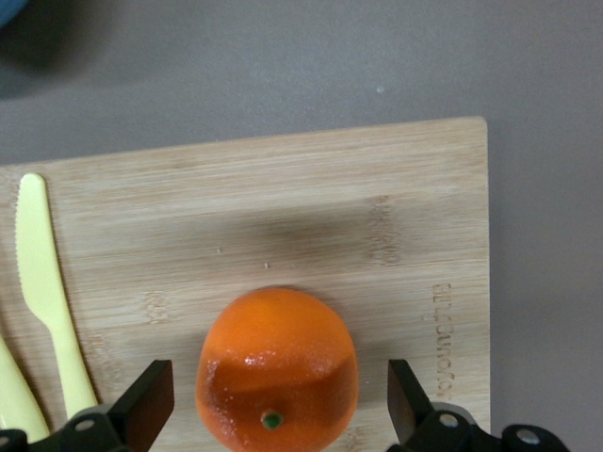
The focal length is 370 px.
Looking through the camera, the wooden board located at x=283, y=217 is about 186 millimetres away.
distance from point x=322, y=381 to point x=423, y=217 is roughly 95 millimetres
For the orange located at x=277, y=369 versus point x=92, y=332, the deeper object is point x=92, y=332.
